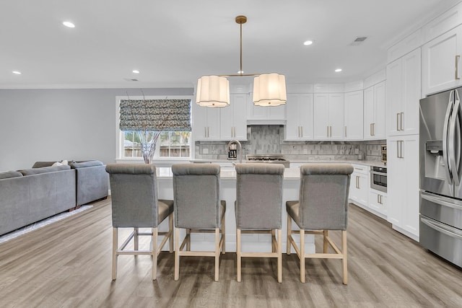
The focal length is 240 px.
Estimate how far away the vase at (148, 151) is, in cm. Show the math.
Edges: (148, 142), (148, 164)
True size ≈ 25.6 cm
Apparent size = 164 - 142 = 22 px
Distance = focal length · true size / apparent size = 240 · 25.6 / 22 = 279.3 cm
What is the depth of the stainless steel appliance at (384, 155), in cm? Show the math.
Edges: (384, 144), (385, 164)
True size ≈ 34.0 cm
Apparent size = √((385 - 384)² + (164 - 144)²) = 20 px
Distance = focal length · true size / apparent size = 240 · 34.0 / 20 = 408.0 cm
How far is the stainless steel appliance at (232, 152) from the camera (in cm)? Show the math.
Edges: (233, 143), (233, 160)
True size ≈ 37.5 cm
Apparent size = 160 - 143 = 17 px
Distance = focal length · true size / apparent size = 240 · 37.5 / 17 = 529.4 cm
